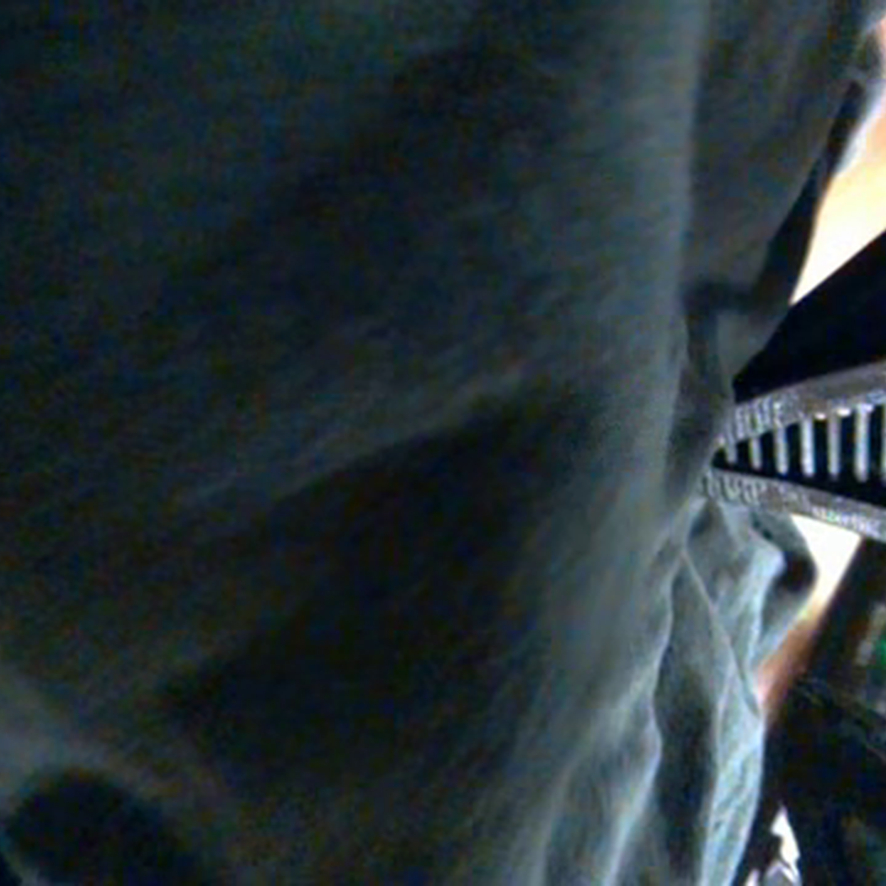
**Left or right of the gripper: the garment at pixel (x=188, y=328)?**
left

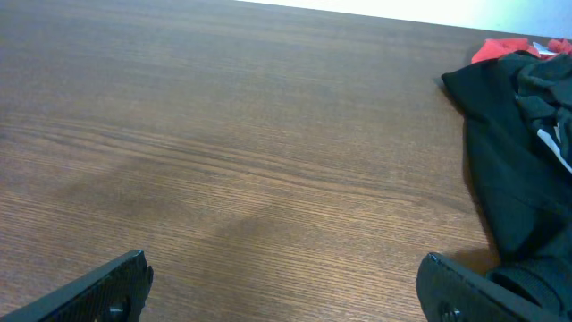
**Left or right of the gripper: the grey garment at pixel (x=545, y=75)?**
right

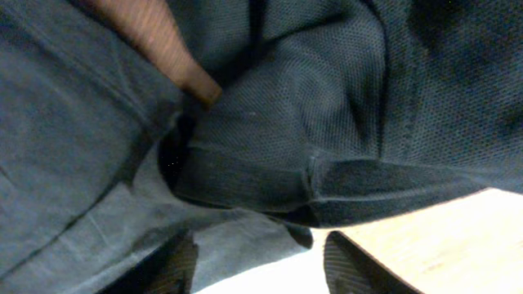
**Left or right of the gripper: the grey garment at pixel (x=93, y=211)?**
left

